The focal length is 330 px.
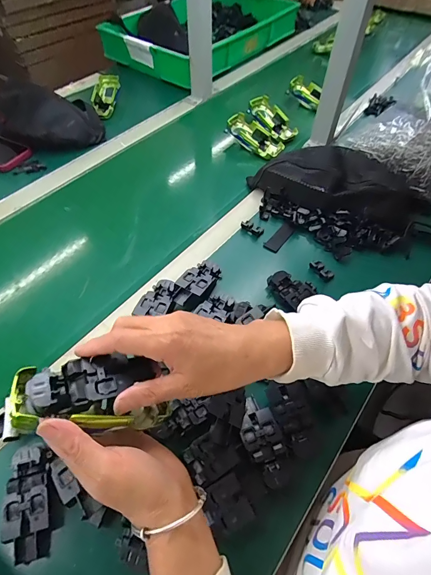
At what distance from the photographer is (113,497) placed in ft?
0.79

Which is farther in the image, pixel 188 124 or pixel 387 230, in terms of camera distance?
pixel 188 124

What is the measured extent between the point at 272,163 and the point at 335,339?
408 mm

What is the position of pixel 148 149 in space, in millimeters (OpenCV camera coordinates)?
(-204, -422, 1010)

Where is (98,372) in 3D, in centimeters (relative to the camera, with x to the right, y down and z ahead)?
(-9.9, 7.2, 28.0)

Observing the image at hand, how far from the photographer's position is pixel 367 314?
0.32 metres

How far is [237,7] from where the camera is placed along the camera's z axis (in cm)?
124.3

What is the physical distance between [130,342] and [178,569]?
166mm

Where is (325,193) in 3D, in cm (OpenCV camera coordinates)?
(18.5, -15.8, 56.1)

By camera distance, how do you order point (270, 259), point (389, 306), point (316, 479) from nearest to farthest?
point (389, 306) → point (316, 479) → point (270, 259)

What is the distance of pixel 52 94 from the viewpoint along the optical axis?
27.48 inches

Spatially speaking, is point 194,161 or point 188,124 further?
point 194,161

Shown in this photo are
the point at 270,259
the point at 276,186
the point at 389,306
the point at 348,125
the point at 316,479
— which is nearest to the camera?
the point at 389,306

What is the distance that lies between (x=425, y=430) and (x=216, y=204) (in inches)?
23.09

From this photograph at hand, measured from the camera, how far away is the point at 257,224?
1.913ft

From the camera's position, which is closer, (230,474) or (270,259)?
(230,474)

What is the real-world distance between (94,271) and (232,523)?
0.39 meters

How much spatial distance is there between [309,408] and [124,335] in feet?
0.78

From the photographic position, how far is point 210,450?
0.36m

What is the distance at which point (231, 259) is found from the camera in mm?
536

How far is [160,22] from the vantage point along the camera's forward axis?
3.574 ft

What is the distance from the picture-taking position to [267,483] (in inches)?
13.50

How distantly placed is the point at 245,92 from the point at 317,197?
43.4 cm
